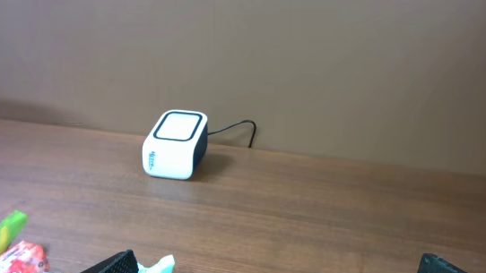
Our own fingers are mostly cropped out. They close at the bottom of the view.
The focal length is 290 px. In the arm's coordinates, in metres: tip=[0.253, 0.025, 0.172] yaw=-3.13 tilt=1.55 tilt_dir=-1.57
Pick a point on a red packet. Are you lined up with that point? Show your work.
Red packet: at (21, 262)
Spot straight below the gripper: below the picture
Offset right in the picture ≈ -0.217 m
Offset up in the picture ≈ 0.121 m
Picture right, in the arm's axes = (cos(yaw), sin(yaw)) = (cos(-3.13), sin(-3.13)) = (-1.000, -0.012)
Picture up, in the arm's axes = (-sin(yaw), cos(yaw)) = (0.012, -1.000)
Move = offset right × picture right + offset up × picture up = -0.217 × (-1.000, -0.012) + 0.121 × (0.012, -1.000) = (0.218, -0.118) m
Target = tip + move = (0.253, 0.025) + (0.218, -0.118) = (0.471, -0.093) m
Length of the move = √(0.218² + (-0.118)²) = 0.248 m
Lined up (within 0.02 m)? 0.248 ≥ 0.02, so no
